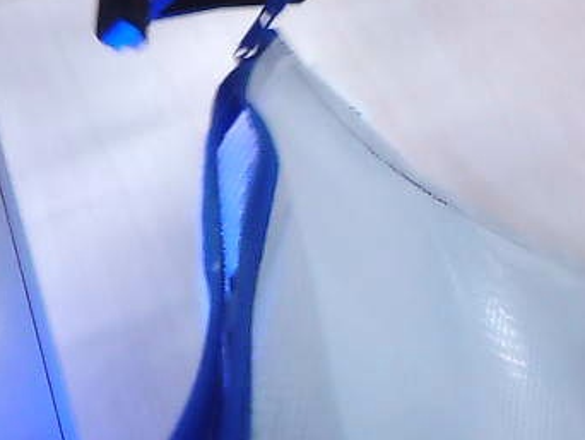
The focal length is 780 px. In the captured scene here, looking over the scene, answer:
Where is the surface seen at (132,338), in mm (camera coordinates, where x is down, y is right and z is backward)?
(57, -78, -388)

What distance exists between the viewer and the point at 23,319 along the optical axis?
3.800ft

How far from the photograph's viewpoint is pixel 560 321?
0.385m

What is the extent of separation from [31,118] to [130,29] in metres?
0.199

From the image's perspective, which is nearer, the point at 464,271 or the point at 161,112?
the point at 464,271

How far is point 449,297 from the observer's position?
38.5 centimetres

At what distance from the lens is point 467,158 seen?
0.432 m

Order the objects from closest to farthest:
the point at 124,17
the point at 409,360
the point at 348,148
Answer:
1. the point at 124,17
2. the point at 409,360
3. the point at 348,148

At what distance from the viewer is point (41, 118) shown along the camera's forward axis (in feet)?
1.477

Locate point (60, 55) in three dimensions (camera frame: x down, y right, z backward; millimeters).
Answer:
(-100, -141, -472)

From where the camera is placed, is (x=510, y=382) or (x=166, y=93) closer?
(x=510, y=382)

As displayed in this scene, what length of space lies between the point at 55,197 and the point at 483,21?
27.8cm

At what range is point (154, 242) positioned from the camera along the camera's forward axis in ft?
1.352

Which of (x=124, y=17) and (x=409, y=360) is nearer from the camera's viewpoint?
(x=124, y=17)

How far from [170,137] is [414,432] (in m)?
0.208

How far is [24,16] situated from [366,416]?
1.068 feet

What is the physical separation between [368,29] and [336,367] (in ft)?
0.730

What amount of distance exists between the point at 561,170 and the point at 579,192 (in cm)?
1.6

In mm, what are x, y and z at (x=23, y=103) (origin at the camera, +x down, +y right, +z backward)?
(-68, -158, -456)

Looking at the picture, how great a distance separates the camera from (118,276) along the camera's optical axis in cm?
40.3

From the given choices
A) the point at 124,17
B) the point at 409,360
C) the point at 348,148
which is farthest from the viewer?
the point at 348,148

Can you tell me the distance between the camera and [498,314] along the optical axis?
384 mm

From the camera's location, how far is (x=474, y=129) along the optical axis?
44.1 cm
